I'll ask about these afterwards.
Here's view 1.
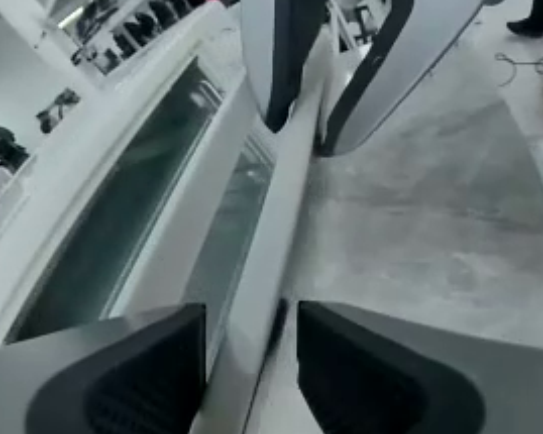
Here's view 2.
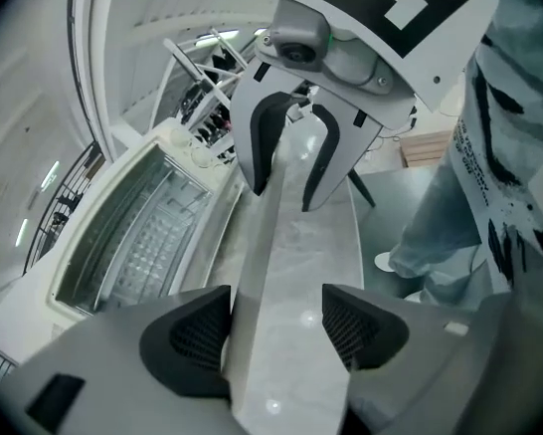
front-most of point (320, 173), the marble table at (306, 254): Point (320, 173)
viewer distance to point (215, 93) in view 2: 89.6 cm
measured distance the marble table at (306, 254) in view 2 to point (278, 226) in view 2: 8.2 cm
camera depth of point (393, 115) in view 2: 6.5 cm
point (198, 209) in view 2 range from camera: 41.2 cm
